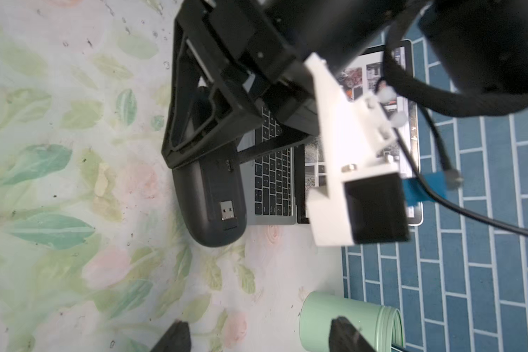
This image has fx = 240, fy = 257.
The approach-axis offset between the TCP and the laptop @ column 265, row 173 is 30.3 cm.
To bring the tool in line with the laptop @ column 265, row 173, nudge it right.
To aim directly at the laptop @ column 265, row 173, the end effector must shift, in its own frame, down.
